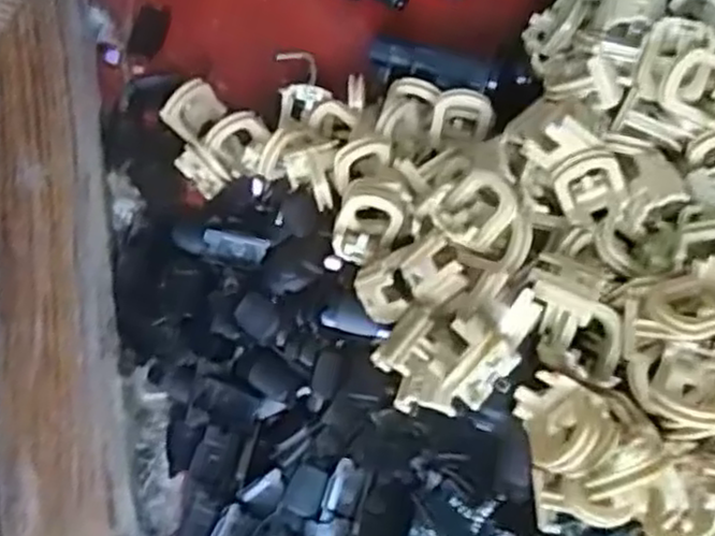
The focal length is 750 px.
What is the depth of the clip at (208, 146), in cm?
29.6
